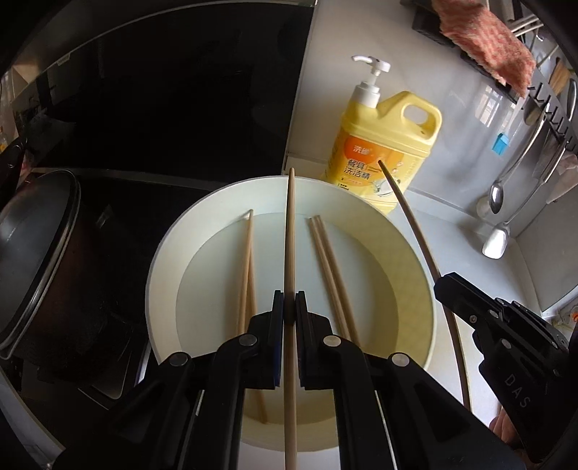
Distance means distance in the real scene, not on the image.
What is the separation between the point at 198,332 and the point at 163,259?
80 mm

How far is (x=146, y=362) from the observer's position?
0.588 feet

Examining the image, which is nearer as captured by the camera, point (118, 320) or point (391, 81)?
point (118, 320)

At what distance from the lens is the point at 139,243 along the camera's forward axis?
0.26 metres

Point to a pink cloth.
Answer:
[484,40]

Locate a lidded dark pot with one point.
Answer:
(40, 260)

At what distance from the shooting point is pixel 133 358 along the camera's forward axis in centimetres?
17.4

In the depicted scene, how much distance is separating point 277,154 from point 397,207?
0.27 metres

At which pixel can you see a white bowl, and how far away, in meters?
(163, 275), 0.184 meters

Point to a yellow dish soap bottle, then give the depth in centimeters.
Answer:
(383,145), 25.0 centimeters

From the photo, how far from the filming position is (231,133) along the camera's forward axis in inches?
10.81

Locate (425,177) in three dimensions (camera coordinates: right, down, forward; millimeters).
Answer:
(271, -128, 369)

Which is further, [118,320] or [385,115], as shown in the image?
[385,115]

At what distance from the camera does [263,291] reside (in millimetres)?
234

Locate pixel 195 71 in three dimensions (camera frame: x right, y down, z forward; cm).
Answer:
(-11.7, -21.3, 19.8)

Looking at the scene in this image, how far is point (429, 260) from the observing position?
0.13 metres

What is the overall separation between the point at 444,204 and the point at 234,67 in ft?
1.54

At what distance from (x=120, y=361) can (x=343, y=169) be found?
0.38 metres

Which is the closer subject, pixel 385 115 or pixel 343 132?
pixel 385 115

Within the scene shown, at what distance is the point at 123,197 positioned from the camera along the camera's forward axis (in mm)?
311

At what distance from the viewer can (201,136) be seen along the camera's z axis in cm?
27.9
